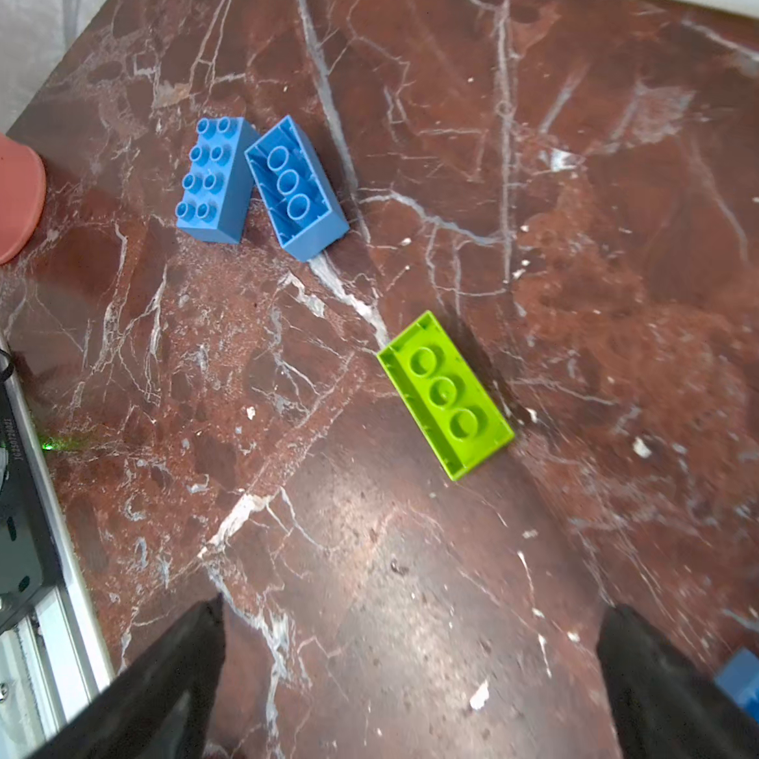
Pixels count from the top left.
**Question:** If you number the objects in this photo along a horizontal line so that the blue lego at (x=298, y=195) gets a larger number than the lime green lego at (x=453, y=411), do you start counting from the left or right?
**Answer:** right

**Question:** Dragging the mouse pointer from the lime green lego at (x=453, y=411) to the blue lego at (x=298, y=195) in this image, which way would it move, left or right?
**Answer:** left

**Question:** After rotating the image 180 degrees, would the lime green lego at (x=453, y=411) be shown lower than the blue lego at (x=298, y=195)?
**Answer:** no

